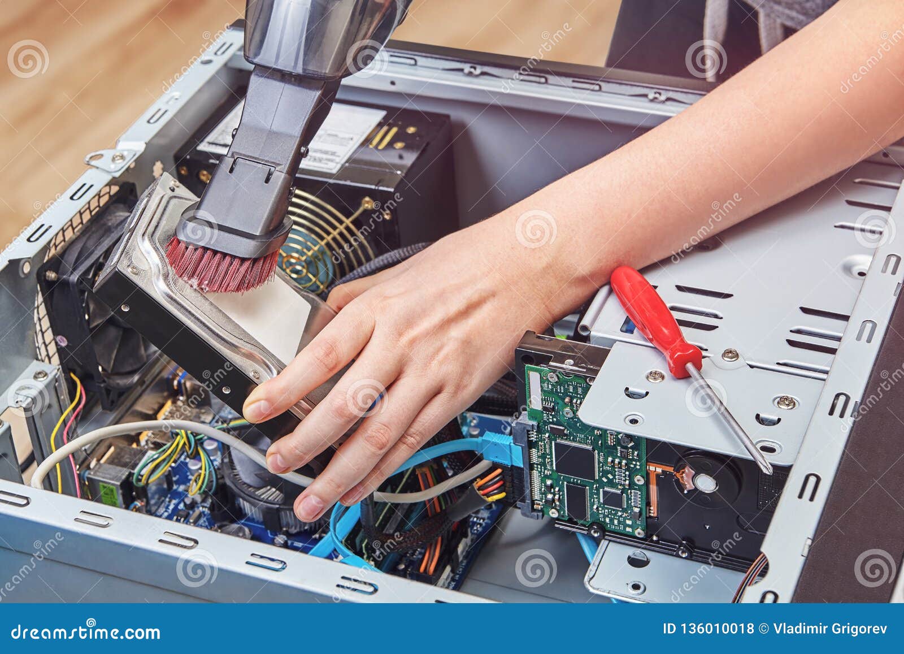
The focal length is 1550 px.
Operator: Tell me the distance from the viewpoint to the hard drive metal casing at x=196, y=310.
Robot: Close to 75.4cm.
